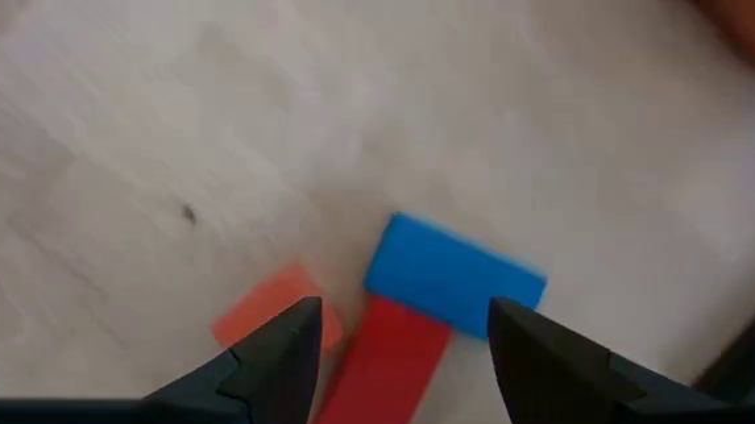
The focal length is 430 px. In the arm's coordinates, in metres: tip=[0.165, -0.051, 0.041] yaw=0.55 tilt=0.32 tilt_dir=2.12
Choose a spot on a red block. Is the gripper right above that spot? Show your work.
Red block: at (382, 375)
Spot straight below the gripper: (394, 288)
Offset right in the picture ≈ -0.004 m
Offset up in the picture ≈ -0.031 m
Picture right, in the arm's axes = (cos(yaw), sin(yaw)) = (cos(0.55), sin(0.55)) = (0.853, 0.523)
Picture up, in the arm's axes = (-sin(yaw), cos(yaw)) = (-0.523, 0.853)
Move = offset right × picture right + offset up × picture up = -0.004 × (0.853, 0.523) + (-0.031) × (-0.523, 0.853) = (0.013, -0.029) m
Target = tip + move = (0.165, -0.051) + (0.013, -0.029) = (0.178, -0.080) m
Distance to move = √(0.013² + (-0.029)²) = 0.032 m
Lined up (within 0.02 m)? 0.032 ≥ 0.02, so no
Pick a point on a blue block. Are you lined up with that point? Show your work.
Blue block: at (453, 275)
Spot straight below the gripper: (394, 288)
Offset right in the picture ≈ 0.021 m
Offset up in the picture ≈ 0.005 m
Picture right, in the arm's axes = (cos(yaw), sin(yaw)) = (cos(0.55), sin(0.55)) = (0.853, 0.523)
Picture up, in the arm's axes = (-sin(yaw), cos(yaw)) = (-0.523, 0.853)
Move = offset right × picture right + offset up × picture up = 0.021 × (0.853, 0.523) + 0.005 × (-0.523, 0.853) = (0.015, 0.015) m
Target = tip + move = (0.165, -0.051) + (0.015, 0.015) = (0.180, -0.036) m
Distance to move = √(0.015² + 0.015²) = 0.021 m
Lined up (within 0.02 m)? 0.021 ≥ 0.02, so no
